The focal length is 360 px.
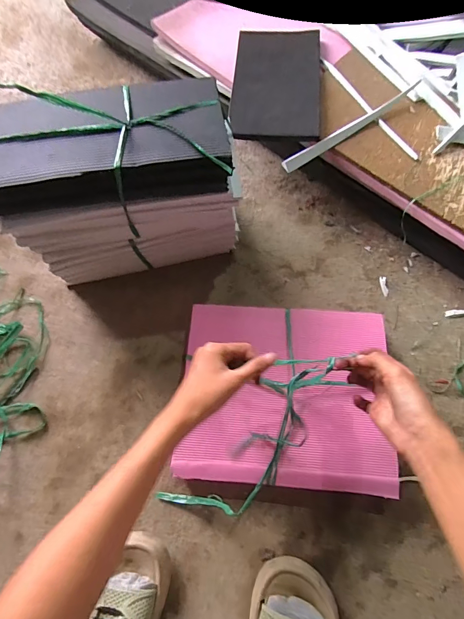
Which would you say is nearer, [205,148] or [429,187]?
[205,148]

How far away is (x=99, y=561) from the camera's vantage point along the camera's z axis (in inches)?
10.94

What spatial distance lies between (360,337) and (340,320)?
37mm

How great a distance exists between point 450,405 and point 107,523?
488 mm

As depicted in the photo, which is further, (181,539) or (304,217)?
(304,217)

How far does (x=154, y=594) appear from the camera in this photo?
1.403 ft

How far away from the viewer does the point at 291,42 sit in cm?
68.7

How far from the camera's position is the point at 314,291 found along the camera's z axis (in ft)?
1.99

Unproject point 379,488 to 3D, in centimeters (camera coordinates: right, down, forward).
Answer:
(18.8, 22.7, 46.1)

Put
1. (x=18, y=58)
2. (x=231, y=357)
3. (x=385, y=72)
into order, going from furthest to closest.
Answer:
(x=18, y=58) → (x=385, y=72) → (x=231, y=357)

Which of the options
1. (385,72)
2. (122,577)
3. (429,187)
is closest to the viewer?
(122,577)

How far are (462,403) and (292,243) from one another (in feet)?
1.19

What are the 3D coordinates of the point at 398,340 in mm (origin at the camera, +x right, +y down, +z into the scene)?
(264, 48, 574)

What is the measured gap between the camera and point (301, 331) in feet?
1.74

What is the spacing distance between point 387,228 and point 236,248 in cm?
27.3

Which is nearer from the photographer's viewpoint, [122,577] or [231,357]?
[231,357]

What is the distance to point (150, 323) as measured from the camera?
588mm

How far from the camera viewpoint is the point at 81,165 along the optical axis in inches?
15.62

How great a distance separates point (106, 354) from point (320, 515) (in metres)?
0.39

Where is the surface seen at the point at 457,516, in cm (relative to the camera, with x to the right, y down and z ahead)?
(18.2, 16.7, 29.2)

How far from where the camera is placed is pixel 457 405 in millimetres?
533

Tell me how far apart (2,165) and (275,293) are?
40.9 cm

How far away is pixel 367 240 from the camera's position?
2.110ft
